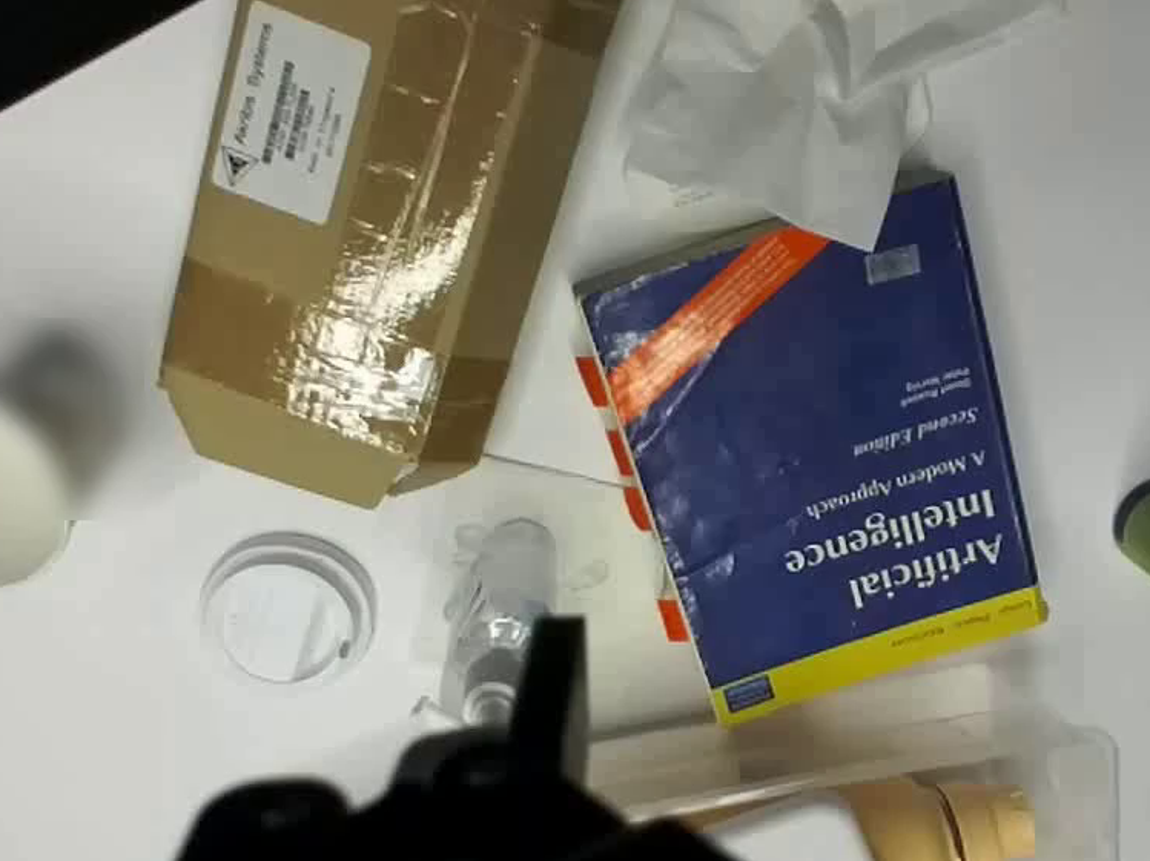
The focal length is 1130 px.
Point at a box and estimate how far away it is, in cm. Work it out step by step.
Location: (392, 203)
Edges: (201, 167), (544, 252)
Apparent size = sqrt((544 - 201)^2 + (252 - 167)^2) = 353 px
Physical size ≈ 14.8 cm
Distance = focal length * physical size / apparent size = 1130 * 14.8 / 353 = 47.4 cm
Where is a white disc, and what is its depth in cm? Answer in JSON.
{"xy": [287, 606], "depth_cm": 58.6}
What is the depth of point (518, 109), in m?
0.467
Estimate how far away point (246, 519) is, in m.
0.587
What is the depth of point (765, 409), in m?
0.543
